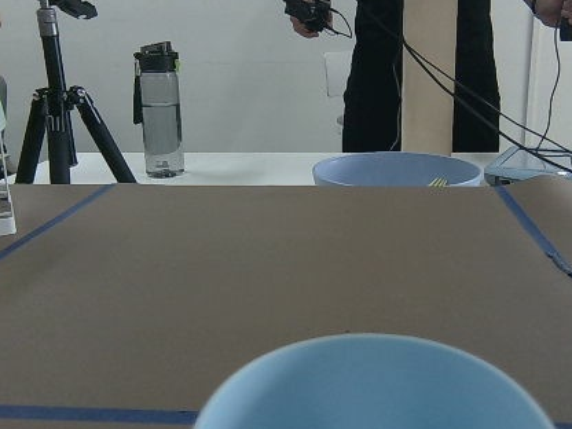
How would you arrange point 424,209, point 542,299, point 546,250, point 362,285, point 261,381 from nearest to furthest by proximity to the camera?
1. point 261,381
2. point 542,299
3. point 362,285
4. point 546,250
5. point 424,209

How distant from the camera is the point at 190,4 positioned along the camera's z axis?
2.365 m

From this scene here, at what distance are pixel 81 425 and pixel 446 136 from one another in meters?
1.018

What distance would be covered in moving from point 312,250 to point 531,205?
0.220 meters

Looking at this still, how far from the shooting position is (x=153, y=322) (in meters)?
0.371

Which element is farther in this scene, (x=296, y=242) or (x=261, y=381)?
(x=296, y=242)

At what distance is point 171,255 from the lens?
1.562ft

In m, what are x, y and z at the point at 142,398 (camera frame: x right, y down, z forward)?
(-0.065, 0.084, 0.299)

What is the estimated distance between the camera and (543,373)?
0.993 feet

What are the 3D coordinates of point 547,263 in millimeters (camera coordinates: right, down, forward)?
(182, 34, 436)

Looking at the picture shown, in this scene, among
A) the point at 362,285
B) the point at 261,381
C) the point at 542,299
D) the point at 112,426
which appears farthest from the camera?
the point at 362,285

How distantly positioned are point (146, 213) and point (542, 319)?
13.95 inches

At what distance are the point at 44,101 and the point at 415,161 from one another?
0.473m

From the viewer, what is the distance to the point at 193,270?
0.445m

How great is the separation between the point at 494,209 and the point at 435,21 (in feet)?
2.244

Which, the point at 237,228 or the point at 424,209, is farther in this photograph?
the point at 424,209

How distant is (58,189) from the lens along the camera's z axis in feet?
2.202

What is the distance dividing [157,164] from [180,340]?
0.819m

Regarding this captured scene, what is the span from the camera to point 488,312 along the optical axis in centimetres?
36.6

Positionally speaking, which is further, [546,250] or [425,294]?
[546,250]

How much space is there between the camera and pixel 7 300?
408mm

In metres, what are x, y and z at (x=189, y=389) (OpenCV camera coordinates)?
(-0.045, 0.082, 0.303)

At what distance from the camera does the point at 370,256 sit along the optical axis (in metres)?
0.459
